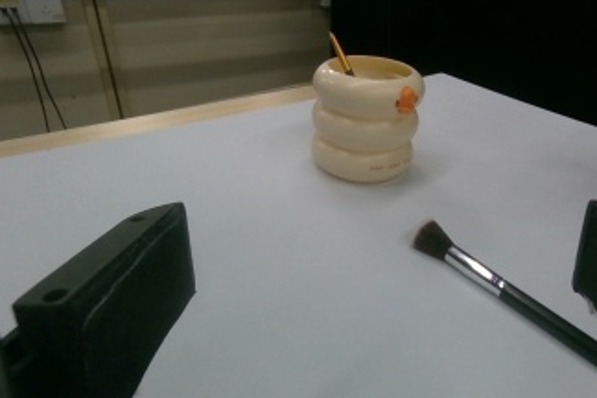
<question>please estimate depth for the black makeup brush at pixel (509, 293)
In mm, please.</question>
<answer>Estimated at 258 millimetres.</answer>
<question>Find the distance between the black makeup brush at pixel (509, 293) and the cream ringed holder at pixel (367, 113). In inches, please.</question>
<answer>~6.9 inches</answer>
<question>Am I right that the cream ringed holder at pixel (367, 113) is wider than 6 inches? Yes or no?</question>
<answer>no</answer>
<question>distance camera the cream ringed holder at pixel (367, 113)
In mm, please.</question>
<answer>It's roughly 335 millimetres from the lens.</answer>
